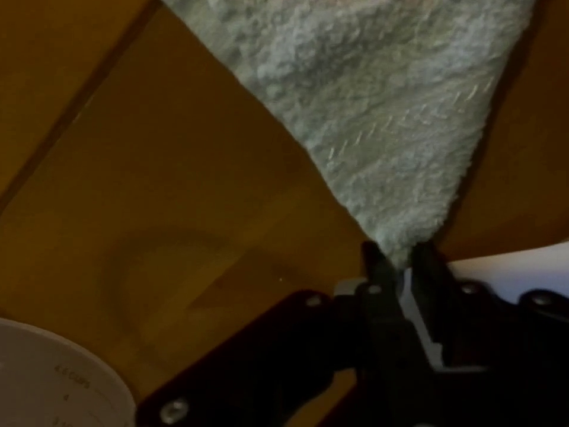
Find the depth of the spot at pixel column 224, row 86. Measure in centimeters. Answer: Approximately 14.8 centimeters
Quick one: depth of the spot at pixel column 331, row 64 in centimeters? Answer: Approximately 13.1 centimeters
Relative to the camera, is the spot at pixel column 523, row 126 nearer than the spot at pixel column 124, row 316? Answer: Yes
